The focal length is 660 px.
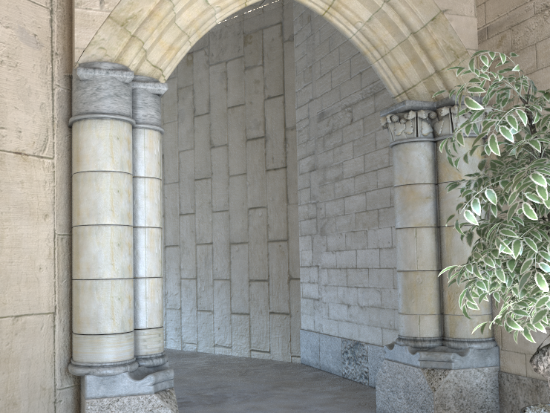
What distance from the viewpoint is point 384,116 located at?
3.78 metres

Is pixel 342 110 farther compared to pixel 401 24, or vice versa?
pixel 342 110

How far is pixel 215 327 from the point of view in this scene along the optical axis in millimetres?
6531

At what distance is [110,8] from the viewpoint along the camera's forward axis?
115 inches

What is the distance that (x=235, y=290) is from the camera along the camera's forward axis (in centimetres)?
638

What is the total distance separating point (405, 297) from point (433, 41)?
1.37 metres

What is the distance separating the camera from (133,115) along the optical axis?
9.94 ft

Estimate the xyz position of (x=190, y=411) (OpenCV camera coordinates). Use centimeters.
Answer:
(-51, 123, 391)

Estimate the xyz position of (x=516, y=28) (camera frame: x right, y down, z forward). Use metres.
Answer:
(1.20, -0.89, 3.36)

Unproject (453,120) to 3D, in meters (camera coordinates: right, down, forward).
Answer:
(0.93, -0.45, 3.49)

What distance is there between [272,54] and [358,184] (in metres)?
1.96

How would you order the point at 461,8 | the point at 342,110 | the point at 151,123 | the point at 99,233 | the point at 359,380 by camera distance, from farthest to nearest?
the point at 342,110 → the point at 359,380 → the point at 461,8 → the point at 151,123 → the point at 99,233

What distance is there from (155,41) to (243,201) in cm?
337

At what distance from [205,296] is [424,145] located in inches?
143

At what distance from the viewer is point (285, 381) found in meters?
4.91

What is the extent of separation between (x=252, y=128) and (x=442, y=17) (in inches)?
118

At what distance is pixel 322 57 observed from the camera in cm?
549

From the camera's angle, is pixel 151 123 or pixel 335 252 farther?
pixel 335 252

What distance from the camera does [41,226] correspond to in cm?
280

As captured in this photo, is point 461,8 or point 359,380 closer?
point 461,8

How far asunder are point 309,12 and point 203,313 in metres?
3.08

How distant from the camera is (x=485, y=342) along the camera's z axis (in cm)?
340

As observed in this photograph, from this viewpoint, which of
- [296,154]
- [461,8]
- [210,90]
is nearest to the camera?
[461,8]
